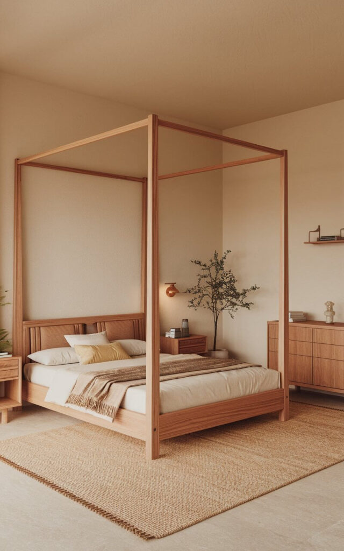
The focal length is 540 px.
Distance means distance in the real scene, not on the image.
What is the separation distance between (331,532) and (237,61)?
4.16m

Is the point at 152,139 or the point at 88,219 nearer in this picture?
the point at 152,139

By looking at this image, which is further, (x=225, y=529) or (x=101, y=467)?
(x=101, y=467)

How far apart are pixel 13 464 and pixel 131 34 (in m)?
3.60

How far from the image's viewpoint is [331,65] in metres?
5.32

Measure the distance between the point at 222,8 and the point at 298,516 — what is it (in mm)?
3657

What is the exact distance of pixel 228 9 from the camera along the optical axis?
4242mm

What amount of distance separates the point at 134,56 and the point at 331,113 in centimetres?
259

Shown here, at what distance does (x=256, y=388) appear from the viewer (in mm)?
4895

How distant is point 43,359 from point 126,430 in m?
1.44

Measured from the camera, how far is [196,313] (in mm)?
7355

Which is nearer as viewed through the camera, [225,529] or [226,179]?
[225,529]

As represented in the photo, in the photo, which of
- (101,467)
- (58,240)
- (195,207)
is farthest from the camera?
(195,207)

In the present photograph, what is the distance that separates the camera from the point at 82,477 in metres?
3.71

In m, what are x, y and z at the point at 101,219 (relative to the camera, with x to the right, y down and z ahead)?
(-0.81, -0.65, 6.29)

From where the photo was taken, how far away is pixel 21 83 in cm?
561

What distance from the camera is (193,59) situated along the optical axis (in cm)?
519

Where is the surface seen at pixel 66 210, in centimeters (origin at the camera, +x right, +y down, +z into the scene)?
(-116, -71, 597)

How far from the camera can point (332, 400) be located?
20.1 feet

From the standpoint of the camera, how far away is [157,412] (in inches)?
159

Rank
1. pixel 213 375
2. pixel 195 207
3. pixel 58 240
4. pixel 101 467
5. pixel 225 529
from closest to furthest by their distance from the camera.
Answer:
pixel 225 529 < pixel 101 467 < pixel 213 375 < pixel 58 240 < pixel 195 207

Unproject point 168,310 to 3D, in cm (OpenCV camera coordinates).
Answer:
(-4, 45, 698)

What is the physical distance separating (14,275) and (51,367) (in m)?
1.03
